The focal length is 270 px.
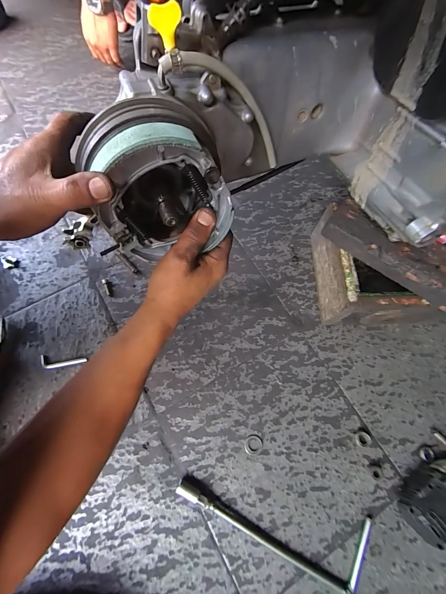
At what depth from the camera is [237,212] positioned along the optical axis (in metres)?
0.597

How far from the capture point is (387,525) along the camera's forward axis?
1.346 feet

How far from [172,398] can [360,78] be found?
0.520 metres

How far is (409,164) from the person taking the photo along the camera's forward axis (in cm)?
30.5

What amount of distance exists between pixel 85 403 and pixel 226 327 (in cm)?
30.2

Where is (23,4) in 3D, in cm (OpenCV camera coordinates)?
(-63.0, -92.6, 84.4)

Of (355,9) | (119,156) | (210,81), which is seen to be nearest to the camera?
(119,156)

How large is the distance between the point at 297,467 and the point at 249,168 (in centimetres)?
46.5

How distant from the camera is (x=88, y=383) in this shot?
9.75 inches

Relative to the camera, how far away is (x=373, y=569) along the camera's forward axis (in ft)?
1.285

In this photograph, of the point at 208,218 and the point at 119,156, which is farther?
the point at 208,218

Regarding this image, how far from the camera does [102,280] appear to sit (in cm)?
52.9

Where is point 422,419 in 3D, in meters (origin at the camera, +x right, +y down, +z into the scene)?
(0.345, 0.213, 0.462)

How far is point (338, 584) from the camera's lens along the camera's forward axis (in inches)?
15.08

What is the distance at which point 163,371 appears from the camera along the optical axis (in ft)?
1.563

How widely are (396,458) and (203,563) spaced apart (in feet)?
1.117

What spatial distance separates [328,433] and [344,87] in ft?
1.633

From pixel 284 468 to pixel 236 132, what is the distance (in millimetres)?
482

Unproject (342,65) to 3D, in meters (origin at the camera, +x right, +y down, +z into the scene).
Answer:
(0.131, -0.255, 0.293)

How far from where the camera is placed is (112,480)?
0.416m

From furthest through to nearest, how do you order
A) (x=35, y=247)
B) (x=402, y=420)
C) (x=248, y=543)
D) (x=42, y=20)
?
1. (x=42, y=20)
2. (x=35, y=247)
3. (x=402, y=420)
4. (x=248, y=543)

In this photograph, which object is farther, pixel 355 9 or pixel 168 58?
pixel 355 9

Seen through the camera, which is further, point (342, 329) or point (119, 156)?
point (342, 329)
